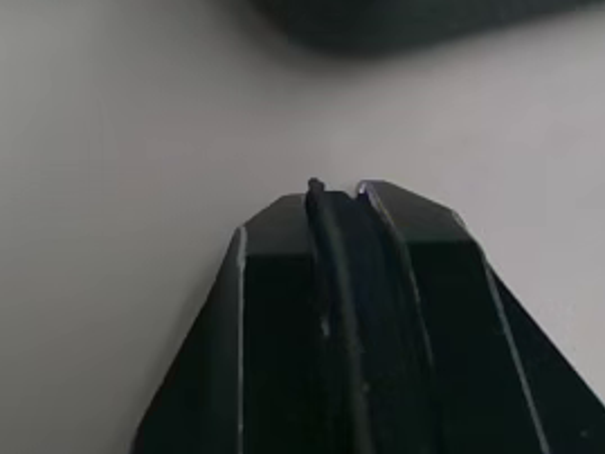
Length of the straight line joining the spot at pixel (306, 158) and the spot at pixel (318, 104) (centimetres)? Format: JSON
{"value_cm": 0.7}

Tell me how far into the scene the spot at pixel (545, 398) sits, measured from the camera. Answer in centimetres. Format: JSON
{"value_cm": 6.6}

Which is the far one, the spot at pixel (318, 104) or the spot at pixel (356, 378)? Format: JSON
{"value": "spot at pixel (318, 104)"}

Between the spot at pixel (95, 43) and the spot at pixel (356, 378), what's the distance (centimetres)? Format: JSON
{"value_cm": 6.0}

What's the depth to the spot at pixel (95, 43) (centimetres)? Format: JSON
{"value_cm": 10.5}

How far does the spot at pixel (545, 398) sit from the spot at pixel (354, 55) (centimetres)? Format: JSON
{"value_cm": 4.7}

